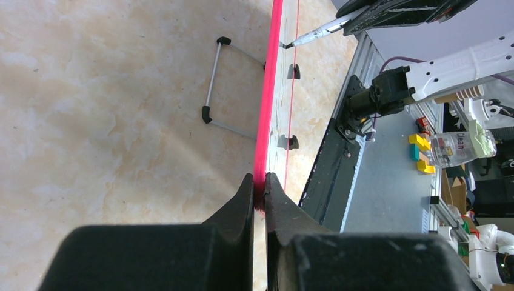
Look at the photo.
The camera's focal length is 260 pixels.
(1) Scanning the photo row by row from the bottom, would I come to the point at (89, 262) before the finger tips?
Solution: yes
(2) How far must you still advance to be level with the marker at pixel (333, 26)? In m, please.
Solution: 0.156 m
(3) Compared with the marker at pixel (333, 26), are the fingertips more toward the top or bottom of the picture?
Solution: bottom
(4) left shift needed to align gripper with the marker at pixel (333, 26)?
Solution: no
